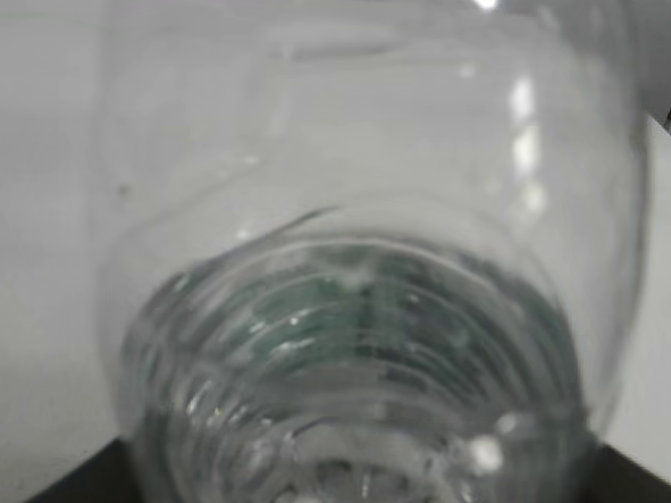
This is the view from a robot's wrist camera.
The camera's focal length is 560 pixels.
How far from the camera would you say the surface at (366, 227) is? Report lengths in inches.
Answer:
10.4 in.
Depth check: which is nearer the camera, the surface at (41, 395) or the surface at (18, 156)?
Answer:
The surface at (41, 395).
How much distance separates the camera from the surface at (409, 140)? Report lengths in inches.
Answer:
13.3 in.
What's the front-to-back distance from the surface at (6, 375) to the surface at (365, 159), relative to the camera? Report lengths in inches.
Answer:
5.4 in.
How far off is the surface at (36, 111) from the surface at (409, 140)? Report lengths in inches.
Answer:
8.7 in.
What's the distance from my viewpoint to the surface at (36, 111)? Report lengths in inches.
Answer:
13.0 in.
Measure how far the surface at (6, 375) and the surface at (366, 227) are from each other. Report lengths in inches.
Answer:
6.1 in.
